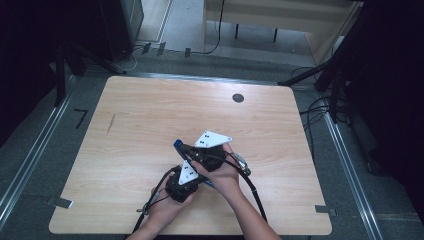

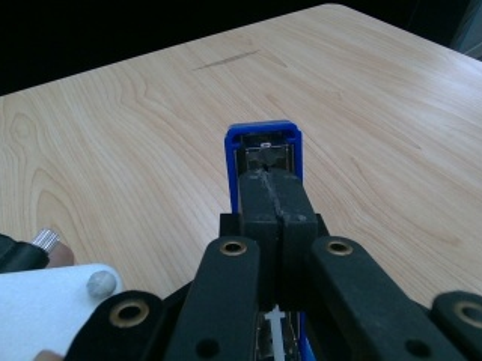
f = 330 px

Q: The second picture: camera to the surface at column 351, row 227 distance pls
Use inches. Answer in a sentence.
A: The distance between the lens and the surface at column 351, row 227 is 8.9 in.
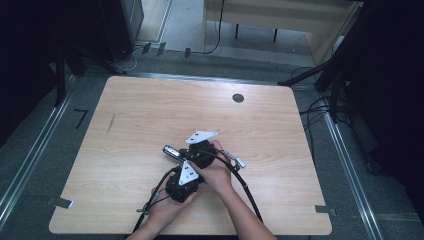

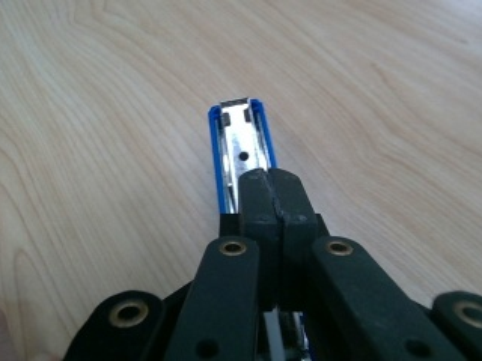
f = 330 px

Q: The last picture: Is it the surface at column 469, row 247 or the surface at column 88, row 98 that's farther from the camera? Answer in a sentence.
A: Of the surface at column 469, row 247 and the surface at column 88, row 98, the one sitting further away is the surface at column 88, row 98.
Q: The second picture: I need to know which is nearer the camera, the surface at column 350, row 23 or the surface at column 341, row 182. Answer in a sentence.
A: Of the surface at column 350, row 23 and the surface at column 341, row 182, the one in front from the camera's view is the surface at column 341, row 182.
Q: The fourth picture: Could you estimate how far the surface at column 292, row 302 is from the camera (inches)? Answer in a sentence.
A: The picture puts the surface at column 292, row 302 at a depth of 3.2 in.
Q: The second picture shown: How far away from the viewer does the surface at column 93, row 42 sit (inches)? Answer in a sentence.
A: The distance between the camera and the surface at column 93, row 42 comes out to 19.9 in.
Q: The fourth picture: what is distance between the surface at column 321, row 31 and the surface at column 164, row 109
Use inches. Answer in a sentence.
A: The segment joining the surface at column 321, row 31 and the surface at column 164, row 109 has a length of 4.8 in.
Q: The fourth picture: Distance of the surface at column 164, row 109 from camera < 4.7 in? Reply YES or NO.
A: NO.
